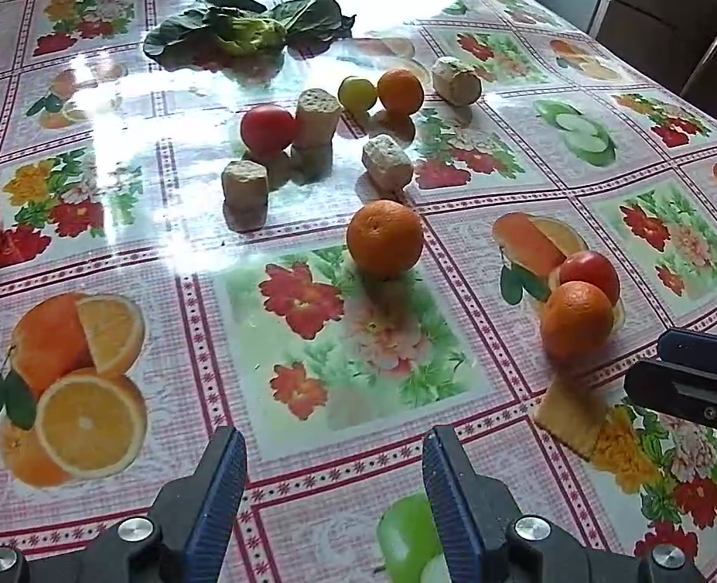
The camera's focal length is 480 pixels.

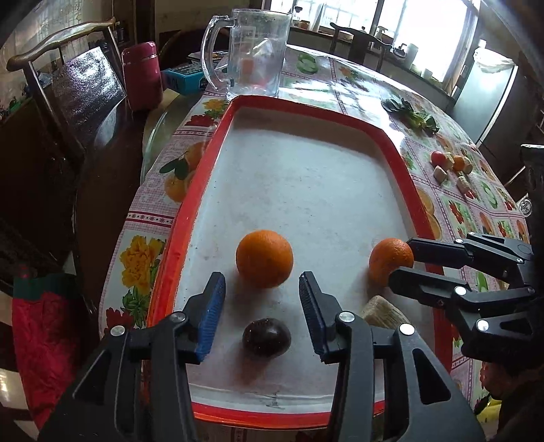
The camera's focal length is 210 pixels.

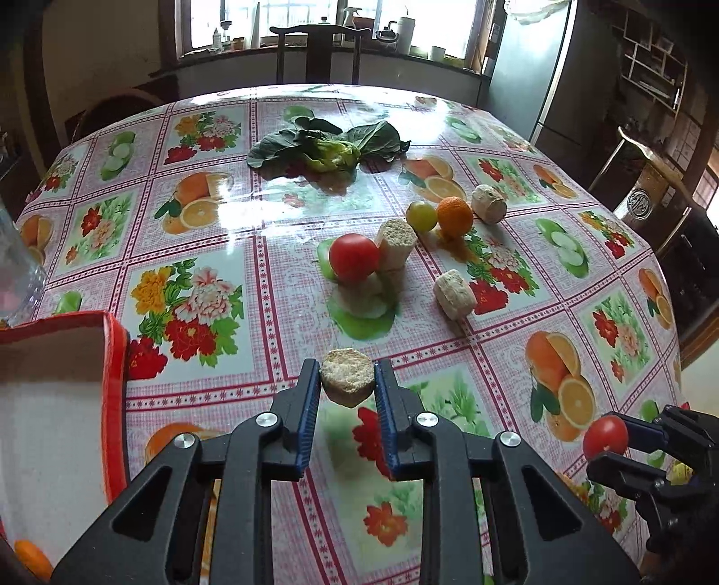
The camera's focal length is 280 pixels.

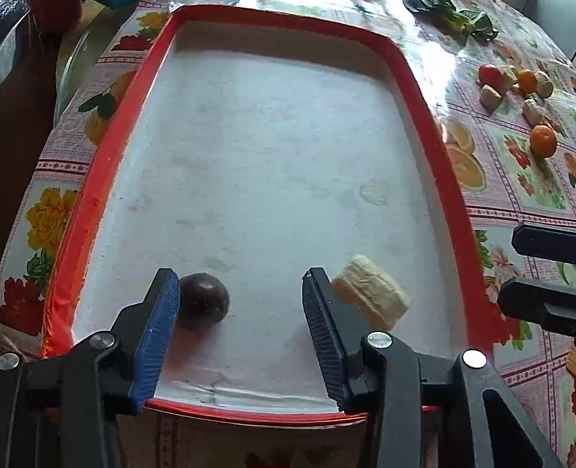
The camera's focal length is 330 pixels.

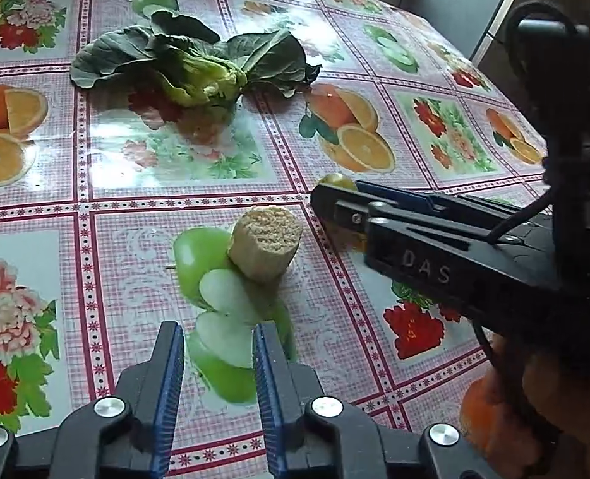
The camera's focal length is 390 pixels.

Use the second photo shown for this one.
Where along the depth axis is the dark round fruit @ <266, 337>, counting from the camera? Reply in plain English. I'd estimate 0.096 m.
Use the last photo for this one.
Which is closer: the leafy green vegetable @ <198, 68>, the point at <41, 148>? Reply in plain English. Looks like the point at <41, 148>.
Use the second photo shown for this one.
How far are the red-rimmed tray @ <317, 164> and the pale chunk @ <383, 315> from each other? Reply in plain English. ~0.159 m
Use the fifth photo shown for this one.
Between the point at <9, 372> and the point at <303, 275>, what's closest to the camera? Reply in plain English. The point at <9, 372> is closer.
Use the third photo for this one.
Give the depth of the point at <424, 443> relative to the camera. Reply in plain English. Estimated at 0.073 m.
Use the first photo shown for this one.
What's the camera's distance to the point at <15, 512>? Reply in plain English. Roughly 0.127 m.
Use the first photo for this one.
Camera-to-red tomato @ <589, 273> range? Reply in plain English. Looks like 0.215 m.
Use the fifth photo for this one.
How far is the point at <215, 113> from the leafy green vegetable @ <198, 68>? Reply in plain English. About 0.034 m, straight-line.
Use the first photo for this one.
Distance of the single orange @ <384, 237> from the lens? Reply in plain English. Its depth is about 0.207 m.
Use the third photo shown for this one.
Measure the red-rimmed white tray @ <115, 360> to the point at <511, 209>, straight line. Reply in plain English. Straight line: 0.388 m.
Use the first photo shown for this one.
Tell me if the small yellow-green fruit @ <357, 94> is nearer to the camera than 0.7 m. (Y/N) Y.
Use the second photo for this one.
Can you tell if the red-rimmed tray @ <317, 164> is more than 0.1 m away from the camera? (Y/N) Y.
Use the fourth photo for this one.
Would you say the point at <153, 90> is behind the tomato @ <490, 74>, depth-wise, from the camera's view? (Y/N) N.
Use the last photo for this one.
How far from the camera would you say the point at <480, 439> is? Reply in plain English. It's 0.176 m away.
